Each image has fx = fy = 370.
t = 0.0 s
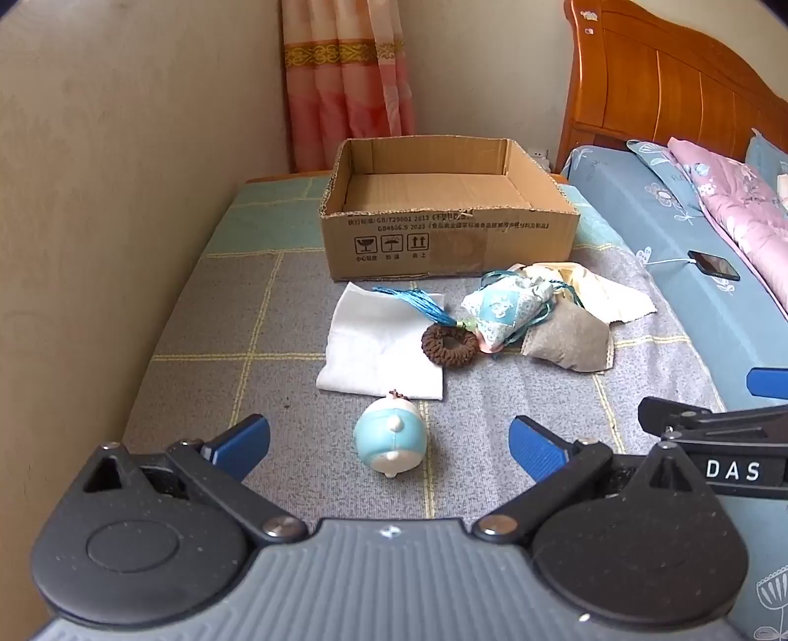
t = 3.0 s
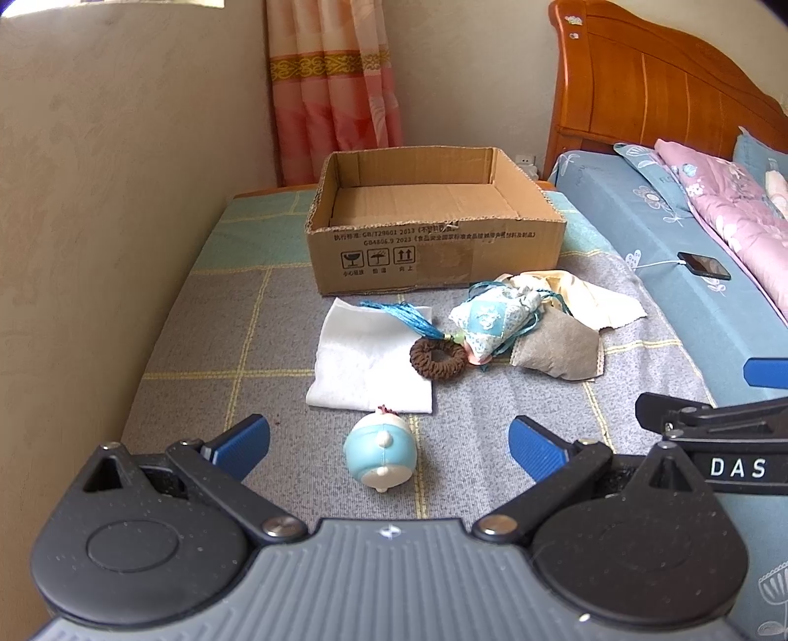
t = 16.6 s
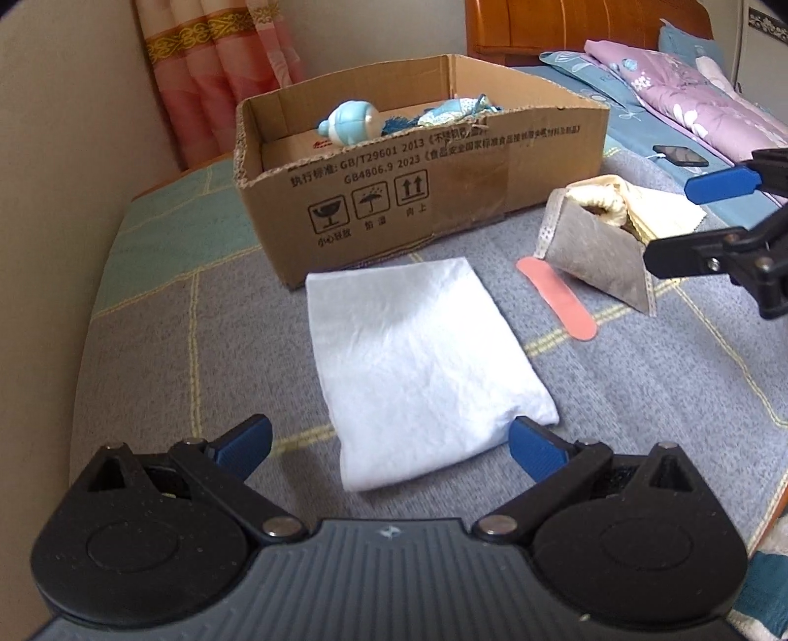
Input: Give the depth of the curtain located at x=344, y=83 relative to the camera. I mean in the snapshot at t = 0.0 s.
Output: 76.1 cm
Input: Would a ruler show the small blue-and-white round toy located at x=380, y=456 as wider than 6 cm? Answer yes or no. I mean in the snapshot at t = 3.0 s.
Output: no
